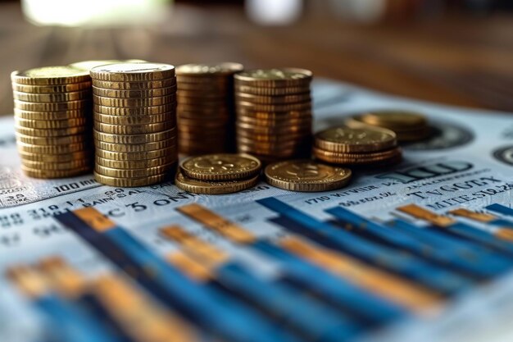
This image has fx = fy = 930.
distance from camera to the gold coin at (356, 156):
0.267 metres.
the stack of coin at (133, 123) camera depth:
0.250 metres.
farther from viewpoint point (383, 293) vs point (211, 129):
Point (211, 129).
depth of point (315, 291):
0.196 metres.
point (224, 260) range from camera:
0.208 metres.
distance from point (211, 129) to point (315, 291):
0.101 metres.
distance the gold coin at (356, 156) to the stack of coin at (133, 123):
0.064 metres.
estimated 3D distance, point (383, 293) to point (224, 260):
0.037 metres.
